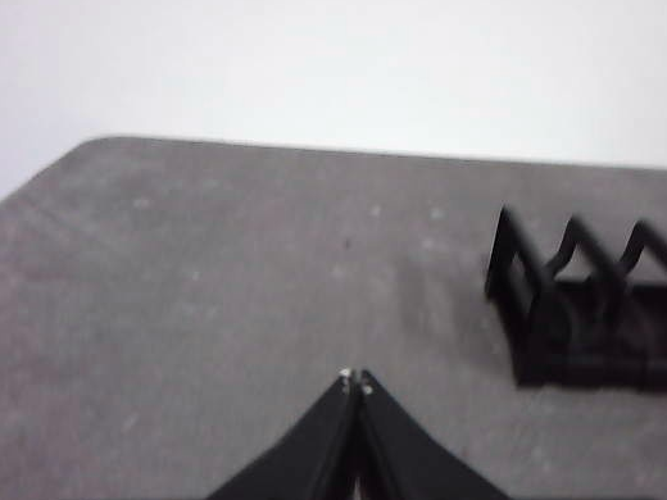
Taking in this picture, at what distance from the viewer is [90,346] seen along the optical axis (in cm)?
39.2

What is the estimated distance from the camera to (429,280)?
49.2cm

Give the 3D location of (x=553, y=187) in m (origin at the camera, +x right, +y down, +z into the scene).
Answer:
(0.267, -0.076, 0.702)

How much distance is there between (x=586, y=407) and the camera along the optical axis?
0.36 meters

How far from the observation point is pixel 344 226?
22.85 inches

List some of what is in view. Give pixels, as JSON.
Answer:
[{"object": "rack", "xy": [603, 296]}]

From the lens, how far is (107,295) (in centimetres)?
44.7

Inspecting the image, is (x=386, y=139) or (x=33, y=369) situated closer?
(x=33, y=369)

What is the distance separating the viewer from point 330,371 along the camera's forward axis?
0.38 meters

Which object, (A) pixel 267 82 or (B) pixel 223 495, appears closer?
(B) pixel 223 495

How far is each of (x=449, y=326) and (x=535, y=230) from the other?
0.22 m

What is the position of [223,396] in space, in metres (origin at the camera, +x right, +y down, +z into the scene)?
(-0.067, 0.089, 0.354)

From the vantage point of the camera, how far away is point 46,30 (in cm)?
74.1

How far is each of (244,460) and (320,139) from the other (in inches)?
21.75

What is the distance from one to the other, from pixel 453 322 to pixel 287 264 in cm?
15.3

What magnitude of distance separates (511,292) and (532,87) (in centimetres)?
43.0

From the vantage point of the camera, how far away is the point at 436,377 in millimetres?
379

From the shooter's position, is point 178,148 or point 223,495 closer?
point 223,495
